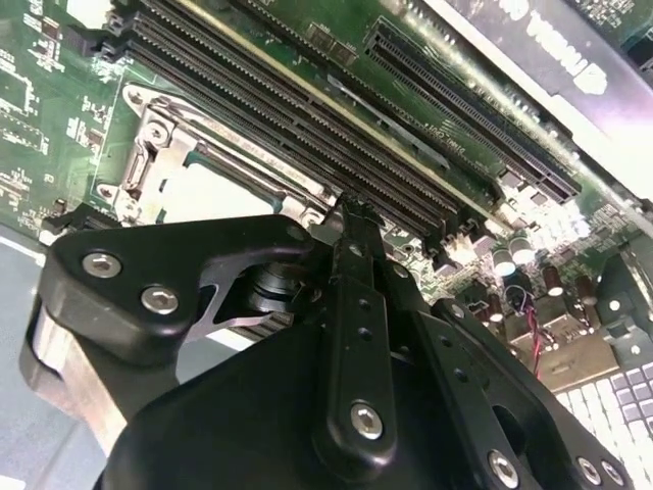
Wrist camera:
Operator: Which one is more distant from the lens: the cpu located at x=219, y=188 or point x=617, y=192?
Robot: the cpu located at x=219, y=188
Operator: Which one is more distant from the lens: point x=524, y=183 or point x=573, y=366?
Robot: point x=573, y=366
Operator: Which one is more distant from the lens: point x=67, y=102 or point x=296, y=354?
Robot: point x=67, y=102
